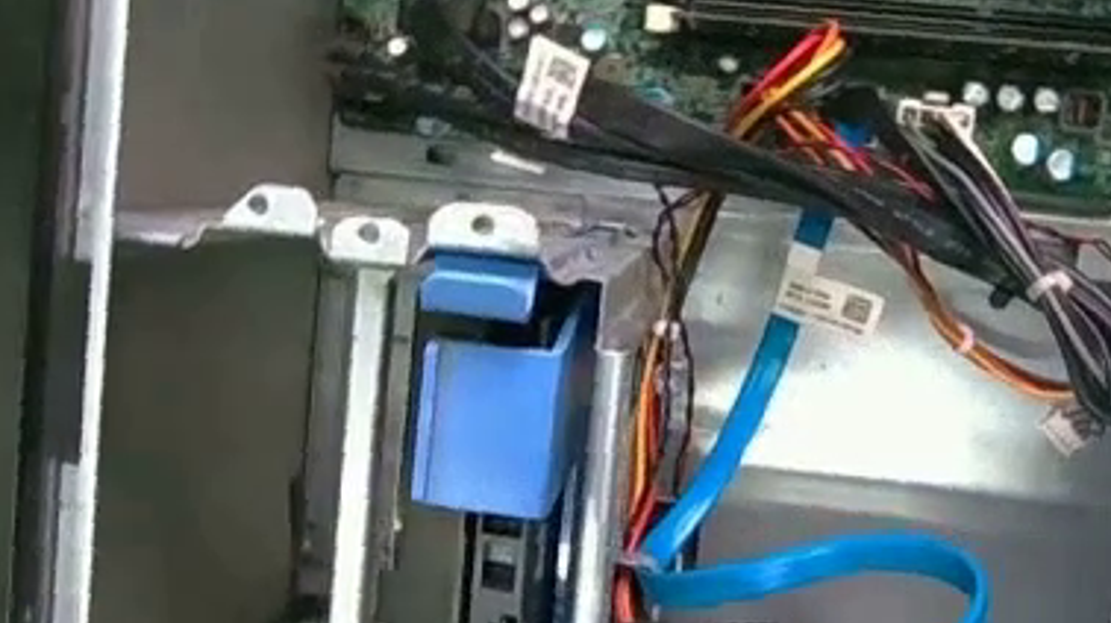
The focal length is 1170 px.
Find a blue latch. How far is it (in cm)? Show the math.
Pixel: (501, 407)
Edge pixels: (487, 512), (511, 261)
Span in the image = √((511 − 487)² + (512 − 261)²) = 252 px
True span ≈ 4.0 cm
Depth = focal length × true span / span in the image = 1170 × 4.0 / 252 = 18.6 cm
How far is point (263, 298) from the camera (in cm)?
29.5
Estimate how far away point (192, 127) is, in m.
0.227
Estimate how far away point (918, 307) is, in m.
0.326
